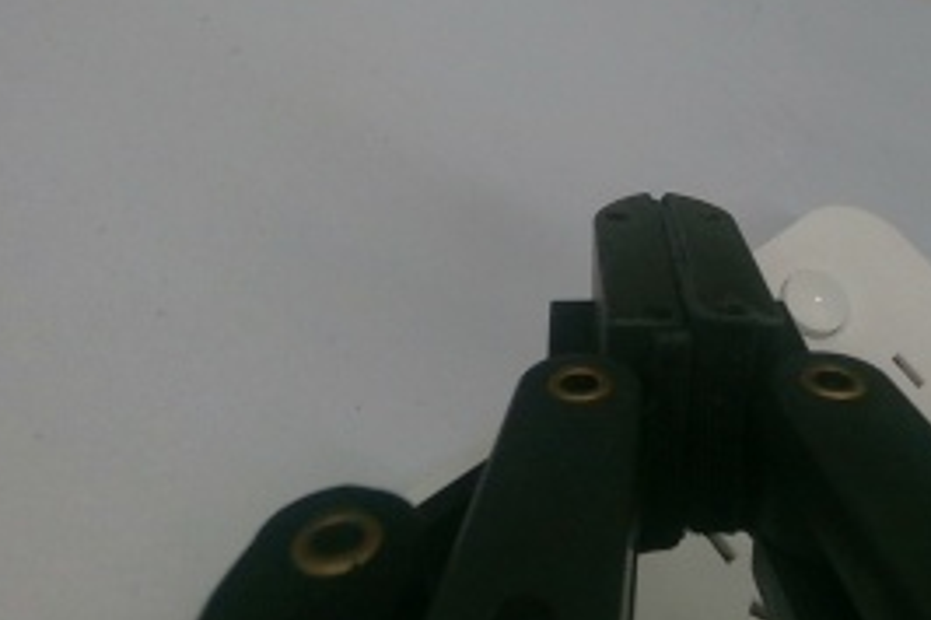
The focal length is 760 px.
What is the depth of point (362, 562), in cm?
5.6
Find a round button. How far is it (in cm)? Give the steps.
Location: (813, 295)
Edges: (801, 270), (831, 329)
Size in the image = √((831 - 801)² + (329 - 270)²) = 66 px
Real size ≈ 1.3 cm
Depth = focal length · real size / size in the image = 760 · 1.3 / 66 = 15.0 cm
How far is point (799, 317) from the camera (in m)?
0.155
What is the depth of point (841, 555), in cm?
5.8
